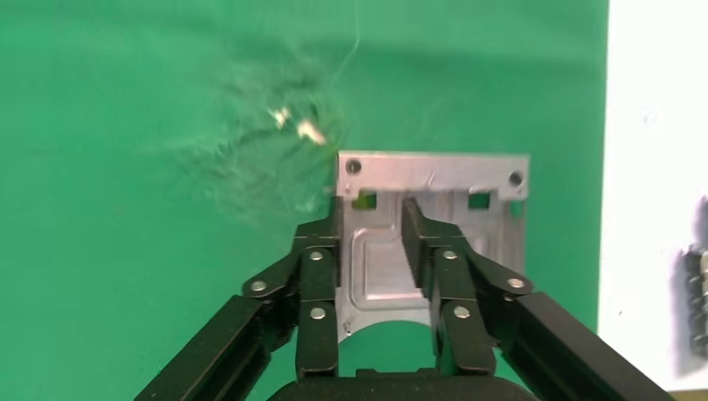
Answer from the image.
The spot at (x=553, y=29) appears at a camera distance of 25 cm.
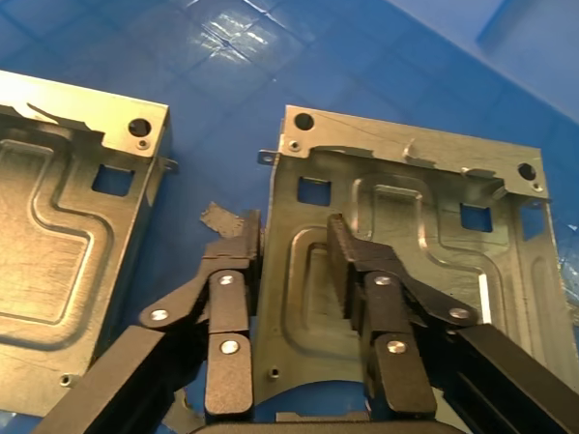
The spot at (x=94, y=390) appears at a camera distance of 7 cm.
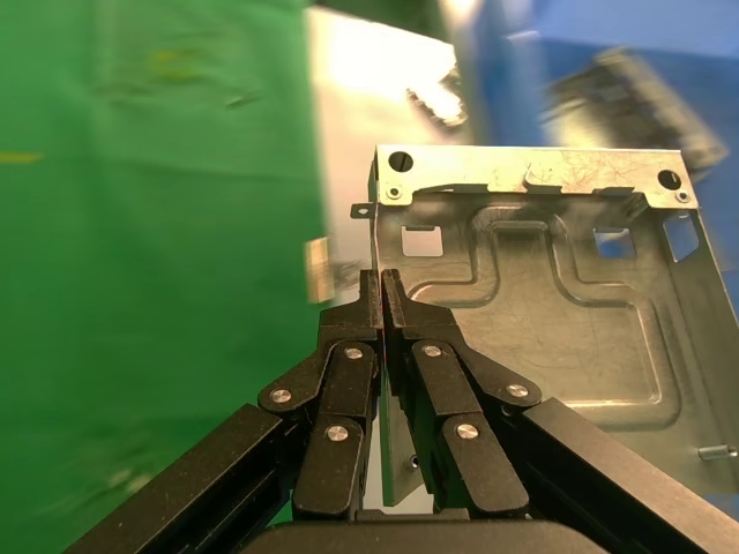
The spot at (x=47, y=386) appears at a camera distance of 43 cm.
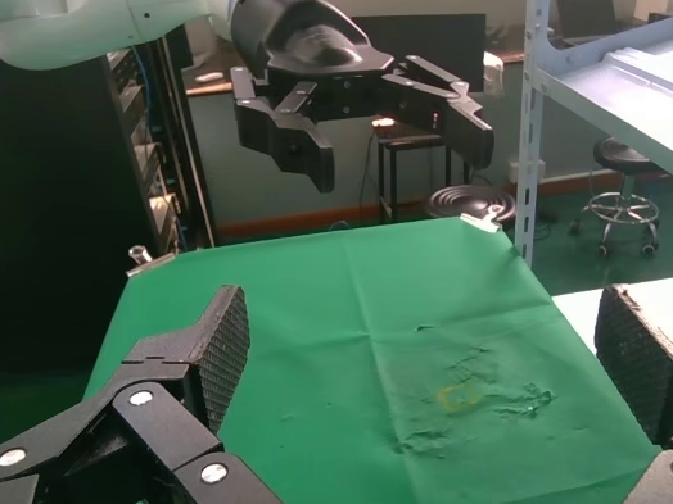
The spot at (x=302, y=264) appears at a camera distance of 86 cm.
